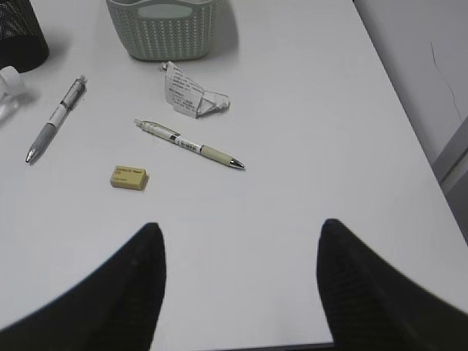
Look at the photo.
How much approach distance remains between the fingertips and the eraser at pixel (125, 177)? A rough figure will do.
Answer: 262 millimeters
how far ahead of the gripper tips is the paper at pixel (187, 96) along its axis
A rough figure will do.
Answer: 358 millimeters
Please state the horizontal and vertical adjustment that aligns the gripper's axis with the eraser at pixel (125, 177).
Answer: left 119 millimeters / down 97 millimeters
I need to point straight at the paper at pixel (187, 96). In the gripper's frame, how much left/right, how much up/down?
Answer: left 62 millimeters / down 35 millimeters
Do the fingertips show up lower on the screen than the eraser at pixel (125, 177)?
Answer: yes
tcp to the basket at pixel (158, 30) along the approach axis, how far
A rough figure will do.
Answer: 418 millimeters
